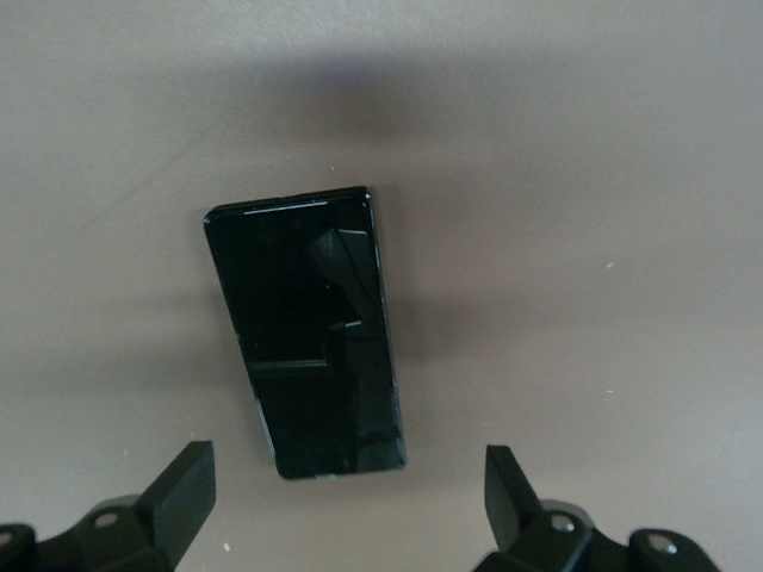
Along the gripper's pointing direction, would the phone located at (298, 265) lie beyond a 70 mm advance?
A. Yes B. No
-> B.
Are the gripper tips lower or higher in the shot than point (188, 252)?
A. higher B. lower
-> B.
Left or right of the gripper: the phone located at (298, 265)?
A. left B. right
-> A.
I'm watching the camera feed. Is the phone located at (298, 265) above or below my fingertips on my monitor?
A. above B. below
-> A.
